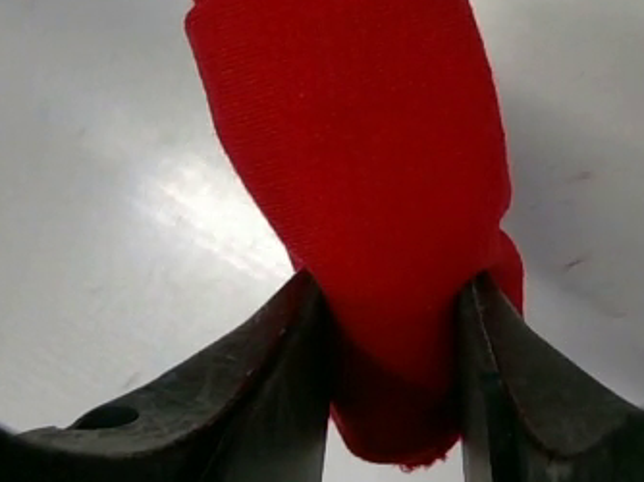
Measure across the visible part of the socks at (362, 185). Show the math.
Physical span ≈ 4.0 cm
Opposite edges: (265, 214), (506, 144)
Apparent span = √((506 − 265)² + (214 − 144)²) = 251 px
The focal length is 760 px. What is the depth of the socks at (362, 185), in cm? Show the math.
Depth = focal length × physical span ÷ apparent span = 760 × 4.0 ÷ 251 = 12.1 cm
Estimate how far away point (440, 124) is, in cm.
11.5
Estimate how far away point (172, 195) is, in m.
0.246
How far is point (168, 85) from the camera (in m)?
0.244
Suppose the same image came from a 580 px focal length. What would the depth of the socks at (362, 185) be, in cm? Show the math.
Depth = focal length × physical span ÷ apparent span = 580 × 4.0 ÷ 251 = 9.2 cm
